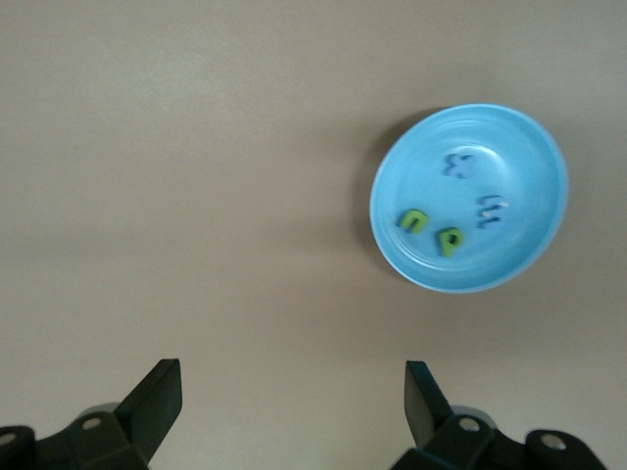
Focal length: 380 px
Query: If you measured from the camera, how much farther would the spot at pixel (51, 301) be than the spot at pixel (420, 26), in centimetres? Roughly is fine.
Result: Roughly 9 cm.
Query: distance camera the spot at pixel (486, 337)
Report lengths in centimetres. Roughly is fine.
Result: Roughly 47 cm.
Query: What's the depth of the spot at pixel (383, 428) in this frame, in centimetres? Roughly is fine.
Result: Roughly 52 cm.
